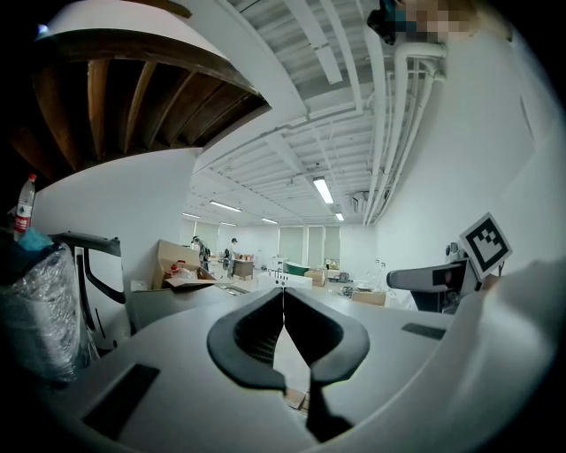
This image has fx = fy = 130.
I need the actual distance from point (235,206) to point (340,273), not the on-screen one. Approximately 490.5 cm.
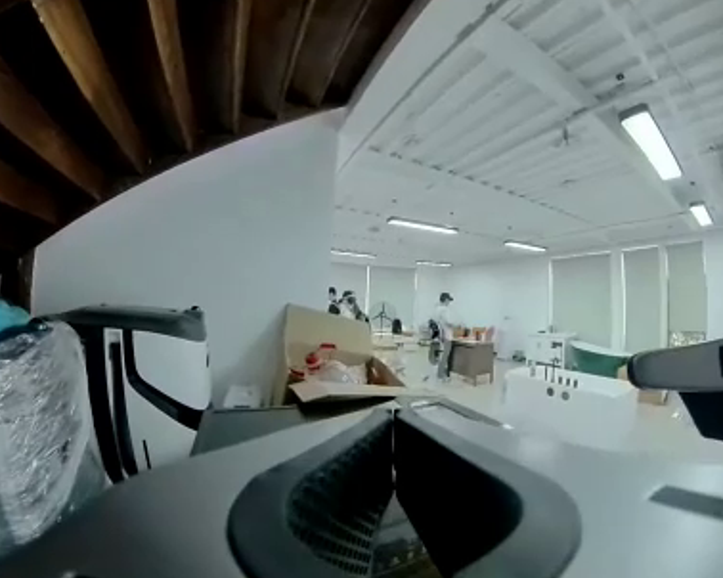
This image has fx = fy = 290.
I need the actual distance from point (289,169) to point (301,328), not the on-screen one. Approximately 96.7 cm.
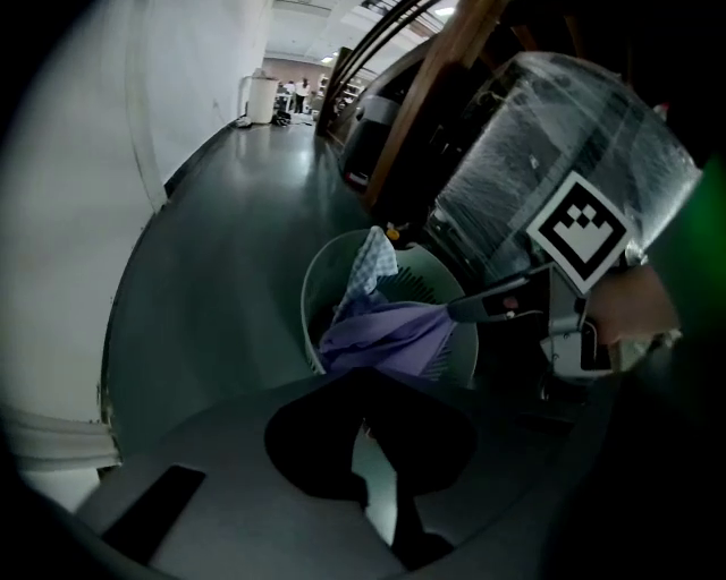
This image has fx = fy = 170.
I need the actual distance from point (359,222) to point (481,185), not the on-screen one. Approximately 60.6 cm.
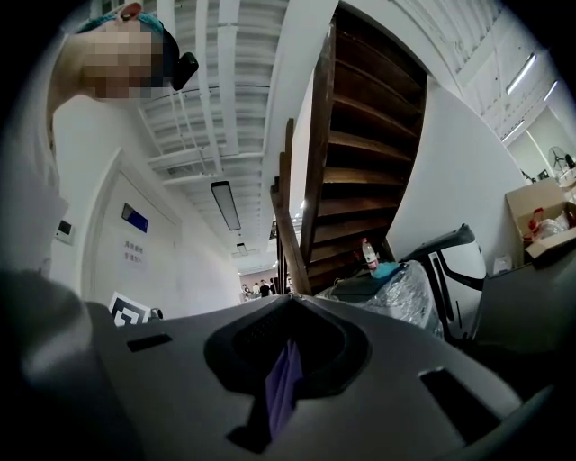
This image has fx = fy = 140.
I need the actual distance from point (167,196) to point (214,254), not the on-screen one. Approximately 178.6 cm.
